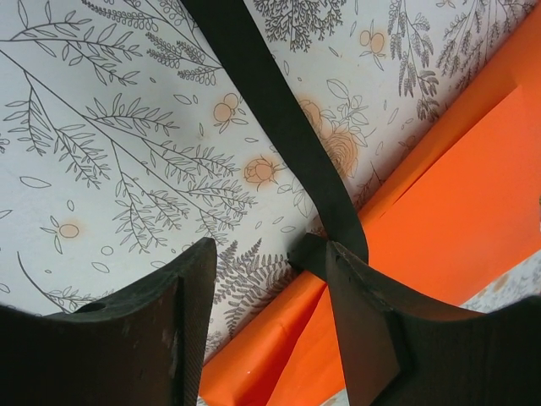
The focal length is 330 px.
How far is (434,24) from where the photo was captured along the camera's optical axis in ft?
0.712

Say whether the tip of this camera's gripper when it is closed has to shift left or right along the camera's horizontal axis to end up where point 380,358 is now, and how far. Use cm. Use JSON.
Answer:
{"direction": "right", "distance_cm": 2.4}

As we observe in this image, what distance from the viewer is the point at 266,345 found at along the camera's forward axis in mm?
244

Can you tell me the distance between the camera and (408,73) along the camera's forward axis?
0.226 m

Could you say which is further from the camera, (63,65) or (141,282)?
(63,65)

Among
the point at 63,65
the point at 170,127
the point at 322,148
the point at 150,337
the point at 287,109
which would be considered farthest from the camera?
the point at 322,148

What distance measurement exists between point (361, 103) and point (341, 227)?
0.085m

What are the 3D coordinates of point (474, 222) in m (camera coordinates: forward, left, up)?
(0.291, -0.184, -0.016)

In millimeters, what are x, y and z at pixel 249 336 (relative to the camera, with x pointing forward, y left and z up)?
(248, 13, -100)

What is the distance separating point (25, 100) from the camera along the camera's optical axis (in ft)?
0.431

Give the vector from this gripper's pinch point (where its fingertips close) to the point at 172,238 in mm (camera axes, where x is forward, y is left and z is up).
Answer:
(47, 57, -2)

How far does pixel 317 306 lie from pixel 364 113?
0.456ft

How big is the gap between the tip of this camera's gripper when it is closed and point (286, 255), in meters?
0.105

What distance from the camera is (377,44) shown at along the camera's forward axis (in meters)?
0.202

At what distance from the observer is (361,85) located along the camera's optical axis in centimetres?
21.1

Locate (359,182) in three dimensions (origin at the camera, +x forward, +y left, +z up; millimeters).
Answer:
(254, -71, 16)

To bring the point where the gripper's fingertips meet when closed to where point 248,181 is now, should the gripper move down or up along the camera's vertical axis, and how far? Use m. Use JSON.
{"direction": "up", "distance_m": 0.032}

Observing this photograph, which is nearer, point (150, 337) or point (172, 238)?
point (150, 337)

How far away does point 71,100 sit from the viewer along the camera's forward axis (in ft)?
0.456

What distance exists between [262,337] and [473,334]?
218 mm

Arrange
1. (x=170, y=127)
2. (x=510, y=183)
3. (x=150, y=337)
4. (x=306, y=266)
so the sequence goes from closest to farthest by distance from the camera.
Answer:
(x=150, y=337) → (x=170, y=127) → (x=306, y=266) → (x=510, y=183)

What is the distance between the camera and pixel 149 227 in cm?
18.5

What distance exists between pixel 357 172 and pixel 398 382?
196mm

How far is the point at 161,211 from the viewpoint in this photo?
0.185 meters

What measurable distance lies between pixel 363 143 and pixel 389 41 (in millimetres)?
67

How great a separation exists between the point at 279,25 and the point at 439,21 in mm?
123

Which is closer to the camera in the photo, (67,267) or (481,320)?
(481,320)
